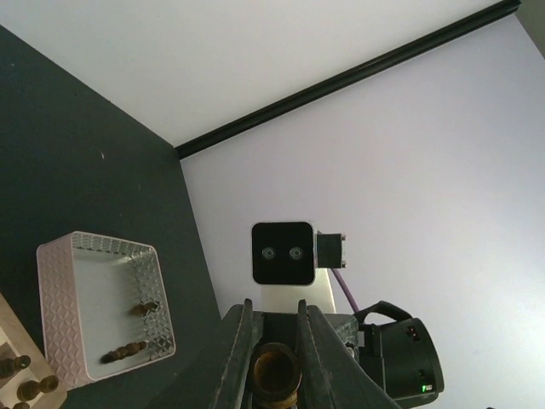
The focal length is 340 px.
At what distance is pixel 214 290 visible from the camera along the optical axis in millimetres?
855

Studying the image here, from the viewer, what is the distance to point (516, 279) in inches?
27.88

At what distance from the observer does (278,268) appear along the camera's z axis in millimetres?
215

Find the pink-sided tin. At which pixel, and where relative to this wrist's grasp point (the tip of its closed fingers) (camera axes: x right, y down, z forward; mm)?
[60, 315], offset (-235, 86, 266)

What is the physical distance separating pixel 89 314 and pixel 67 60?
450 mm

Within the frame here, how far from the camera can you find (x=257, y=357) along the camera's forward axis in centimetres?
8.1

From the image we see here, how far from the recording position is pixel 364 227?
0.806 meters

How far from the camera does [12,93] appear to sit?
17.64 inches

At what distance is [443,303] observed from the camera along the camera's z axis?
28.76 inches

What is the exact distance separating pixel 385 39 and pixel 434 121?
0.773 ft

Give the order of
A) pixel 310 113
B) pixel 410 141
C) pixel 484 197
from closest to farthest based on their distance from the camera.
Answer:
pixel 484 197 → pixel 410 141 → pixel 310 113

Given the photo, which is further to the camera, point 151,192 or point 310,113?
point 310,113

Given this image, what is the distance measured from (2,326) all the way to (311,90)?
2.639 feet

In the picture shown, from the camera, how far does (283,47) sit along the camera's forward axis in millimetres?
730

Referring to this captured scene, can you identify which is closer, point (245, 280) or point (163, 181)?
point (163, 181)

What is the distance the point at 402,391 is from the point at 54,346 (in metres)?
0.349

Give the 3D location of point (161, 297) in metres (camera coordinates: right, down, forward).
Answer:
(-0.176, 0.142, 0.521)

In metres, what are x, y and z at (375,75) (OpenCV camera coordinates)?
(0.273, -0.352, 0.888)
